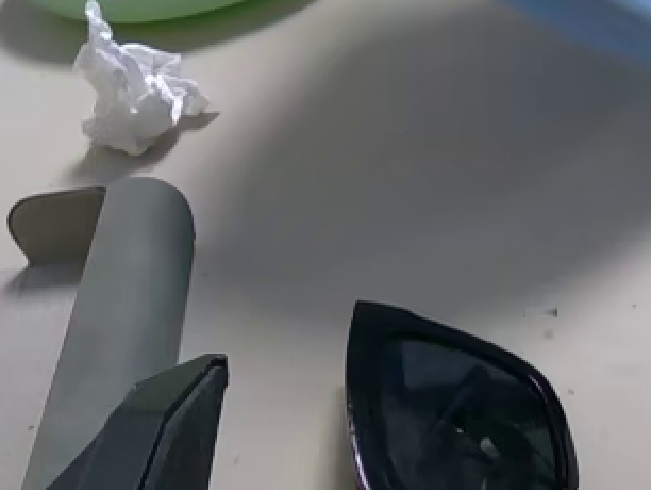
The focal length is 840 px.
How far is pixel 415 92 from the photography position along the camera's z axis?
322 millimetres

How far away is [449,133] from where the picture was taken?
0.30m

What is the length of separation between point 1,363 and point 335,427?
0.10 meters

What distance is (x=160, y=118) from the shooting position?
31.7 cm

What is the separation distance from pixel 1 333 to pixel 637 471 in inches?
7.21

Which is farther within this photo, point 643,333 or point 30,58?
point 30,58

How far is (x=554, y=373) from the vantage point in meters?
0.21

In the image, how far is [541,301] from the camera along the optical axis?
0.23 m

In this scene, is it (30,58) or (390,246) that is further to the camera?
(30,58)

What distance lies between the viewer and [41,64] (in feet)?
1.30

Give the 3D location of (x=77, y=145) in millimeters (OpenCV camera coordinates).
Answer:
(-94, -37, 335)

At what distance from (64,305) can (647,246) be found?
0.568 feet

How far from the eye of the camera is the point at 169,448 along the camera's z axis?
0.10 metres

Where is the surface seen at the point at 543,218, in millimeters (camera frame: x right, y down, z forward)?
(66, -8, 254)

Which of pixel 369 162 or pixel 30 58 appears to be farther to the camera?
pixel 30 58

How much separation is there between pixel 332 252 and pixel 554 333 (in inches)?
2.92

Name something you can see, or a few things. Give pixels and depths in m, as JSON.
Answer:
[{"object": "sunglasses", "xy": [456, 427], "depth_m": 0.179}]

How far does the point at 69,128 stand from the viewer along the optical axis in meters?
0.35
